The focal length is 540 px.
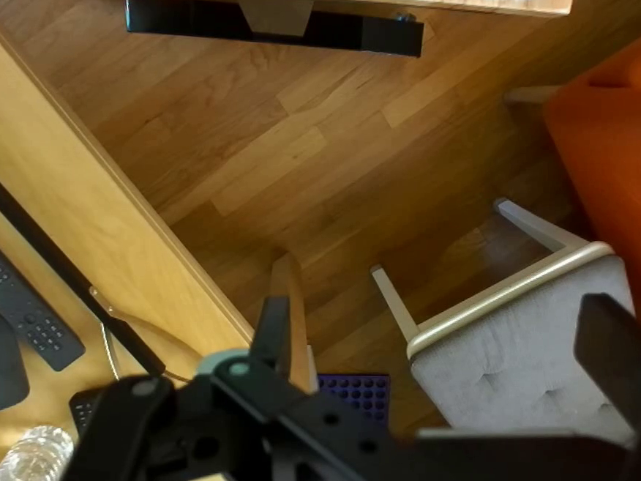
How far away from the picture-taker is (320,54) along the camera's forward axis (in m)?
1.29

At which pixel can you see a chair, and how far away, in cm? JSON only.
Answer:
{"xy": [515, 363], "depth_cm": 98.0}

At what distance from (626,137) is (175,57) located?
0.97m

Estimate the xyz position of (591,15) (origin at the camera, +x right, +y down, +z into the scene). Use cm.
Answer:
(65.9, -54.8, 129.5)

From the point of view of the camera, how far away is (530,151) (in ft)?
4.52

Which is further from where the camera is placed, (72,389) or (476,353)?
(476,353)

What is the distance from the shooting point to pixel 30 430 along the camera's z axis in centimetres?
66.3

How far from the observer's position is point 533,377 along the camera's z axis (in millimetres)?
990

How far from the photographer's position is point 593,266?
942 mm

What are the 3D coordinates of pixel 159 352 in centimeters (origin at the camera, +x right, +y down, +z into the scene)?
(-19.3, 13.4, 64.6)

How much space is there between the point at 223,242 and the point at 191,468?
1.31 meters

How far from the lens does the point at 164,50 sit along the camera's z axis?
127.8 cm

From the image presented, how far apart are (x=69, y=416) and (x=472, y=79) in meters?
1.13

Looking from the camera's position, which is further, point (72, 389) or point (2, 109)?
point (72, 389)

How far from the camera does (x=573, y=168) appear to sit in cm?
106.1

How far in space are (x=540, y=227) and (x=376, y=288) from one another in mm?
469

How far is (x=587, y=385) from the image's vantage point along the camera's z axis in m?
1.00

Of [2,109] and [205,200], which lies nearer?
[2,109]
